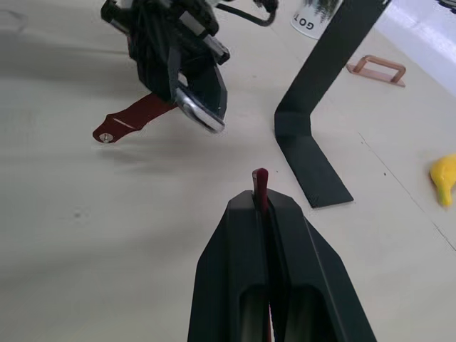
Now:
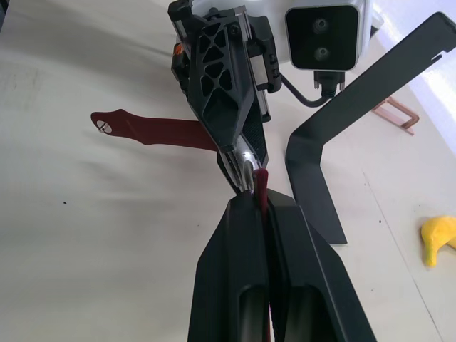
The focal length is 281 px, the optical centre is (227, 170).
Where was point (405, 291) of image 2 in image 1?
[424, 233]
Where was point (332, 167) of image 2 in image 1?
[324, 134]
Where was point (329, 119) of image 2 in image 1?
[306, 88]
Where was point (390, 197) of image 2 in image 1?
[391, 150]
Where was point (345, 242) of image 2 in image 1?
[351, 199]
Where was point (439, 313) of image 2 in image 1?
out of view
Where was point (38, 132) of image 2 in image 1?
[41, 162]
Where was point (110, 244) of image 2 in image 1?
[124, 242]
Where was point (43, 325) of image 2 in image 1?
[80, 320]
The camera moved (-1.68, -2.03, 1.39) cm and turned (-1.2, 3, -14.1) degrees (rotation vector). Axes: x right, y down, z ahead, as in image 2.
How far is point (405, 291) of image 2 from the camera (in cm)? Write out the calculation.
Same point in image 1: (424, 233)
Lens distortion: small
Without the rotation = (424, 233) rotated by (1.2, -3, 14.1) degrees = (382, 267)
Parallax in y = 267 - 291 = -24 px
Pixels from centre = 267 - 170 = 97 px
Depth = (focal length × move down - pixels from centre × move ahead) / parallax = (281 × (-2.03) - 97 × 1.39) / (-24) = (-570.43 - 134.83) / (-24) = -705.26 / (-24) = 29.4 cm
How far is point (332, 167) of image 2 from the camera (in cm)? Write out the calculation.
Same point in image 1: (324, 134)
Lens distortion: small
Without the rotation = (324, 134) rotated by (1.2, -3, 14.1) degrees = (315, 151)
Parallax in x = 315 - 332 = -17 px
Pixels from centre = 315 - 227 = 88 px
Depth = (focal length × move right - pixels from centre × move ahead) / parallax = (281 × (-1.68) - 88 × 1.39) / (-17) = (-472.08 - 122.32) / (-17) = -594.4 / (-17) = 35.0 cm
